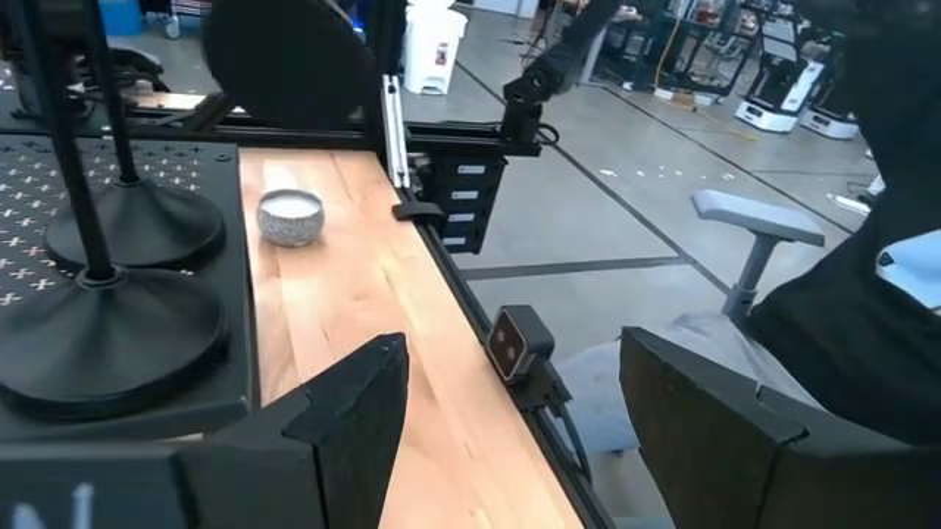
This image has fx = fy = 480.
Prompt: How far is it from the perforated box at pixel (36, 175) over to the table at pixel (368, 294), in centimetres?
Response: 24.2 cm

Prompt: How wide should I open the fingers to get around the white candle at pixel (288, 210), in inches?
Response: 2.4 in

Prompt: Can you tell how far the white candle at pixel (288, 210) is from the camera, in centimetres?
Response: 45.9 cm

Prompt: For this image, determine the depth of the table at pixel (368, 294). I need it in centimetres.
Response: 43.4 cm

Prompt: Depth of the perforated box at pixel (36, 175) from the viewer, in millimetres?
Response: 243 mm

